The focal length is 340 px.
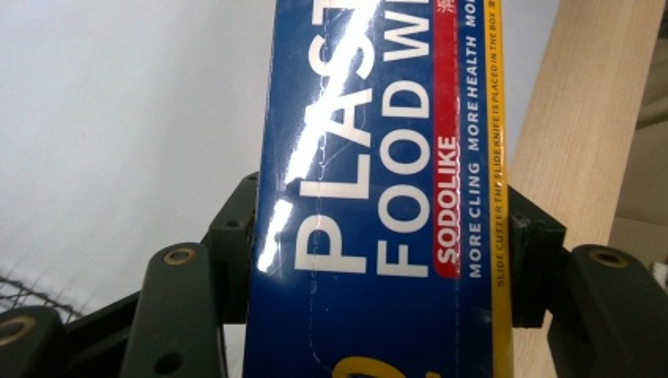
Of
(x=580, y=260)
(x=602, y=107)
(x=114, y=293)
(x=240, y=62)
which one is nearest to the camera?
(x=580, y=260)

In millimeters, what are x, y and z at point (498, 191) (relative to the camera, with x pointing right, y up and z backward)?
(33, 0, -69)

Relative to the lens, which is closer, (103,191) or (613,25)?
(103,191)

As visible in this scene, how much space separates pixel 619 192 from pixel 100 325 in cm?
26.2

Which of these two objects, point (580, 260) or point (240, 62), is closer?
point (580, 260)

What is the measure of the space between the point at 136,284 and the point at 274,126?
13.9cm

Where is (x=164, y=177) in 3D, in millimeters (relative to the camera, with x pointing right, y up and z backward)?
(-88, 6, -177)

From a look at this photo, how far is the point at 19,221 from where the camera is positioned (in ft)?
0.559

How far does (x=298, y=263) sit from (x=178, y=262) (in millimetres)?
25

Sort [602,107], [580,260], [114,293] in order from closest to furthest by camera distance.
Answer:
[580,260]
[114,293]
[602,107]

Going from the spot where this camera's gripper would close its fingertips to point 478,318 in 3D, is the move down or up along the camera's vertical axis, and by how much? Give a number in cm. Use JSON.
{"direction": "down", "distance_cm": 2.3}

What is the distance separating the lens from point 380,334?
65 mm

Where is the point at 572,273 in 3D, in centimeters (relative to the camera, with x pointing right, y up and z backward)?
(4.6, -1.6, -6.6)

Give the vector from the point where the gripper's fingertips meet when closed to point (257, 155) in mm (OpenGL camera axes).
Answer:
(-50, 20, -69)

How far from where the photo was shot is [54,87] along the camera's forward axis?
18.2 cm

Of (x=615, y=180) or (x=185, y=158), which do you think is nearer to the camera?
(x=185, y=158)

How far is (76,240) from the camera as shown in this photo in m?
0.170

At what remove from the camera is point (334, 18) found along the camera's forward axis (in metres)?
0.078

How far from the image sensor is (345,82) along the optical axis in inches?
2.92

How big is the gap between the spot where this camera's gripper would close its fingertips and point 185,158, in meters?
0.112

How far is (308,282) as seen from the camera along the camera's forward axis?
68mm

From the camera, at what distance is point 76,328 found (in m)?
0.062

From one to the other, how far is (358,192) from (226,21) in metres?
0.169

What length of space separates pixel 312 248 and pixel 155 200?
5.40 inches

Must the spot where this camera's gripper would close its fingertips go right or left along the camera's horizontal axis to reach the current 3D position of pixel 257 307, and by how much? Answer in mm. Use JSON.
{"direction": "left", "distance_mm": 25}

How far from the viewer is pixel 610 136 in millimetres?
208

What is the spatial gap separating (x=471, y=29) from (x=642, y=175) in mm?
207
